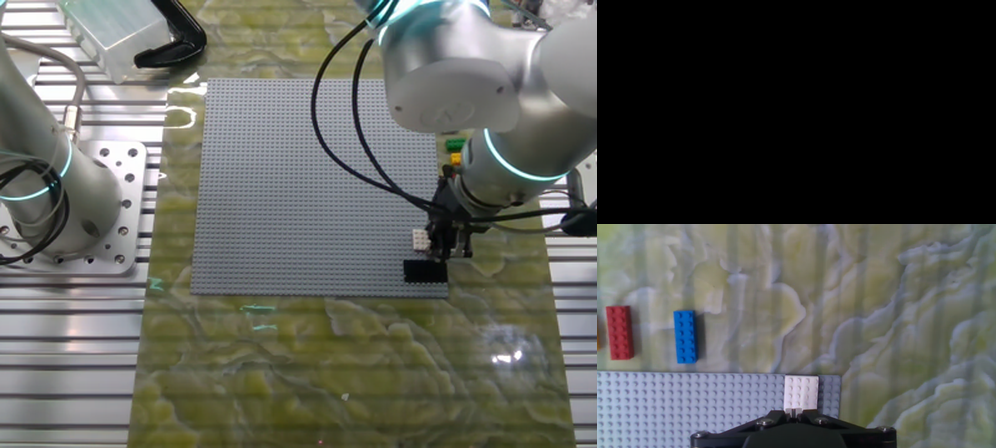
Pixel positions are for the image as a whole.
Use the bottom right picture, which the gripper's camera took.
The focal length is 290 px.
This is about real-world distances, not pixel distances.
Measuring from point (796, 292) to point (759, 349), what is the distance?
6.5 centimetres

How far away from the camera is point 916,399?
0.299 meters

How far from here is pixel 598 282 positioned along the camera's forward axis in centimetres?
25.6

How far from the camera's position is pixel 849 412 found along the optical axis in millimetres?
296

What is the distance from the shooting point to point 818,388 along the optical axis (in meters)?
0.286

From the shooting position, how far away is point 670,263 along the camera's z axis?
0.258 metres

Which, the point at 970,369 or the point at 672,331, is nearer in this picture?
the point at 672,331

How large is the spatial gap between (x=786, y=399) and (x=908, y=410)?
0.129 metres

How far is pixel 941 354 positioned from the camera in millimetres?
293

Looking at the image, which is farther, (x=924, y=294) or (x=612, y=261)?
(x=924, y=294)

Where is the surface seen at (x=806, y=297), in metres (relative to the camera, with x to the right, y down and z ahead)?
(0.009, -0.036, 0.273)

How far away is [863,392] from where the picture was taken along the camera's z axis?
0.962 feet

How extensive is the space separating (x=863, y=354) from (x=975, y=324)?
0.116 metres

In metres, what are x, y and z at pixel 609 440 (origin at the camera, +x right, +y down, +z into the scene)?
(-0.177, 0.099, 0.277)

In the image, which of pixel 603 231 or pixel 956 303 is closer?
pixel 603 231

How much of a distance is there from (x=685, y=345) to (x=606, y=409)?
97mm

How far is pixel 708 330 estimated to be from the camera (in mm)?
270

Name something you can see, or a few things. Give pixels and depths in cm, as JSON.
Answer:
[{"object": "blue brick", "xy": [685, 336], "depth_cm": 26.0}, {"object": "white brick", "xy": [801, 392], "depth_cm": 27.9}]
